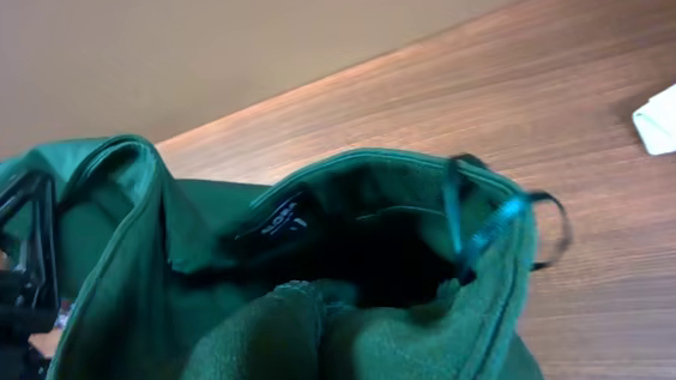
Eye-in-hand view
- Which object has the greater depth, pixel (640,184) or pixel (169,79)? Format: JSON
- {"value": "pixel (169,79)"}
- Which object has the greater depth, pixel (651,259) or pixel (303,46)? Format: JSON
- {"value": "pixel (303,46)"}
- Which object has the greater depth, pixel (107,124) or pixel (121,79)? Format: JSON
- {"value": "pixel (107,124)"}
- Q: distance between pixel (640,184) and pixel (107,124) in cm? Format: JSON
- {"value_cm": 79.4}
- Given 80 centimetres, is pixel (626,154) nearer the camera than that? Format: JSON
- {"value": true}
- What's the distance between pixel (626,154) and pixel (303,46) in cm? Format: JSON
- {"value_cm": 43.1}
